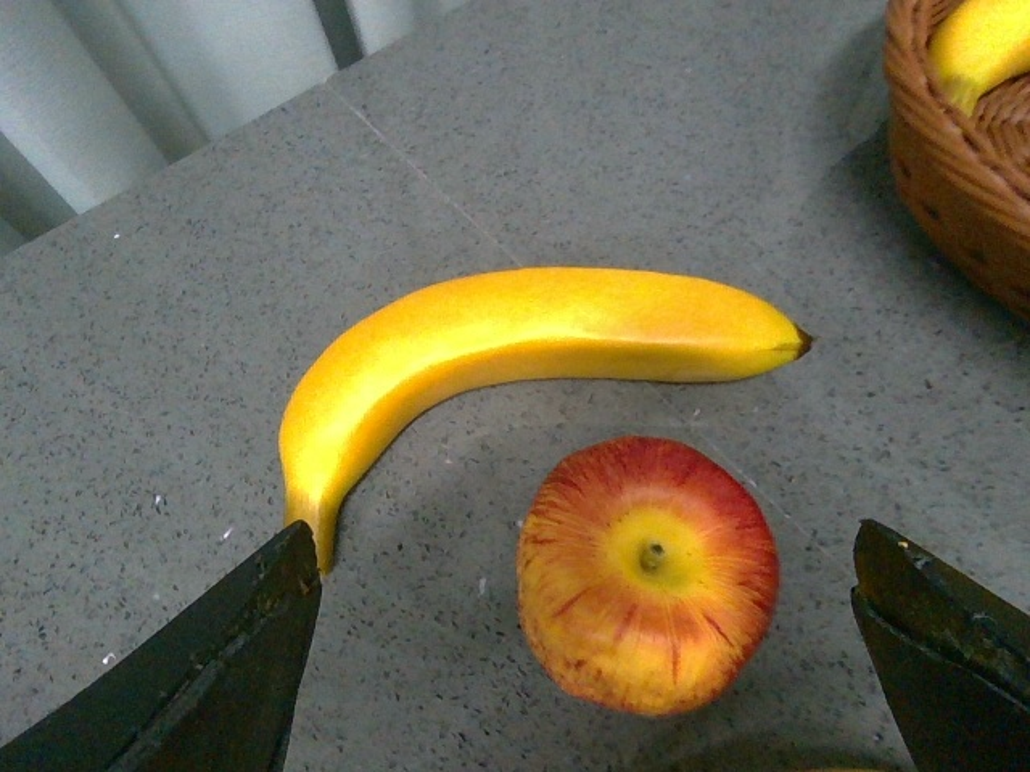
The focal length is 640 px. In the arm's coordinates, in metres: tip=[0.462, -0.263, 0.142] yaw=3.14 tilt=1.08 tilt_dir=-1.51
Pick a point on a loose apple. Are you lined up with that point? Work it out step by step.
Loose apple: at (649, 574)
Spot straight below the gripper: (574, 607)
Gap right in the picture: about 0.017 m
Gap up in the picture: about 0.008 m
Picture right, in the arm's axes = (cos(yaw), sin(yaw)) = (cos(3.14), sin(3.14)) = (-1.000, 0.002)
Picture up, in the arm's axes = (-sin(yaw), cos(yaw)) = (-0.002, -1.000)
Move = gap right * picture right + gap up * picture up = 0.017 * (-1.000, 0.002) + 0.008 * (-0.002, -1.000) = (-0.017, -0.008) m
Goal = tip + move = (0.462, -0.263) + (-0.017, -0.008) = (0.445, -0.271) m
Length of the move = sqrt((-0.017)^2 + (-0.008)^2) = 0.019 m
Lined up (within 0.02 m)? 0.019 < 0.02, so yes
